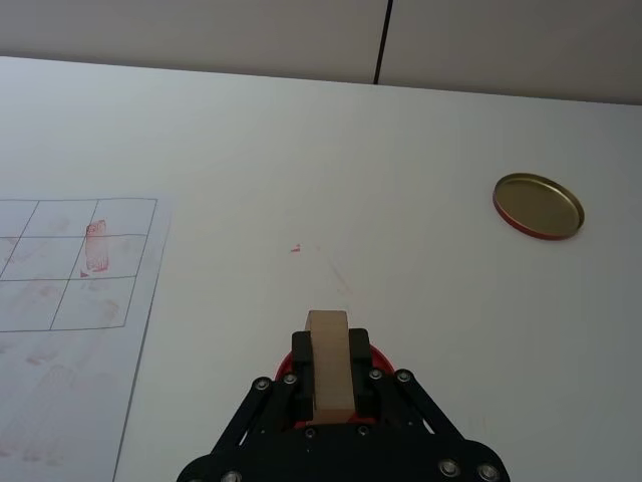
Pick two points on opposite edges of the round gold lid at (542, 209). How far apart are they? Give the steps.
True size ≈ 6.9 cm
Endpoints: (496, 186), (580, 228)
Size in the image = √((580 − 496)² + (228 − 186)²) = 94 px
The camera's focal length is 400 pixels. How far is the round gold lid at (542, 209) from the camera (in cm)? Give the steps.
Depth = focal length × true size / size in the image = 400 × 6.9 / 94 = 29.4 cm
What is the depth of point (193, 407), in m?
0.204
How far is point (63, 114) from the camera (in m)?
0.339
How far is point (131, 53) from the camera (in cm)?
38.5
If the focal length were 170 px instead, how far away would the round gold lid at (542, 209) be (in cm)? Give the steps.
Depth = focal length × true size / size in the image = 170 × 6.9 / 94 = 12.5 cm
